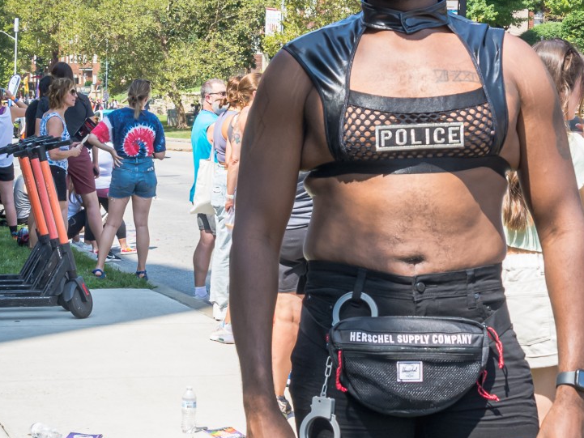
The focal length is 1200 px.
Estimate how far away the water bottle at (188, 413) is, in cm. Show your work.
Opposite edges: (189, 387), (188, 433)
Actual size ≈ 26.1 cm
Size in the image = √((189 - 188)² + (433 - 387)²) = 46 px
Distance from the camera = focal length · actual size / size in the image = 1200 · 26.1 / 46 = 680.9 cm
